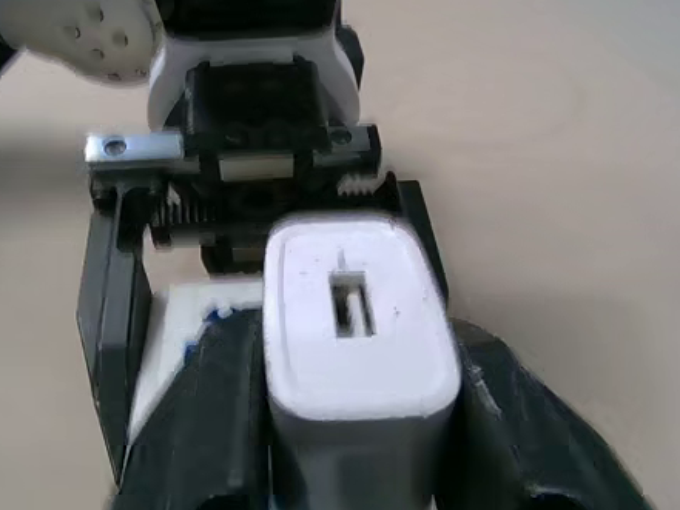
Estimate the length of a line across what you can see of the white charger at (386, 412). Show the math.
Actual size ≈ 2.0 cm
Opposite edges: (272, 412), (449, 412)
Size in pixels = 449 - 272 = 177 px
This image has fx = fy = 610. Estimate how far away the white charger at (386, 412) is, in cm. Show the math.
Depth = focal length × actual size / size in pixels = 610 × 2.0 / 177 = 6.9 cm
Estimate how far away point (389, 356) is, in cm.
7.1
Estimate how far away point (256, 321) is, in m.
0.088
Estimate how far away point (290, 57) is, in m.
0.162
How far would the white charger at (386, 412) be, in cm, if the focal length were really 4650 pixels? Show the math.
Depth = focal length × actual size / size in pixels = 4650 × 2.0 / 177 = 52.5 cm
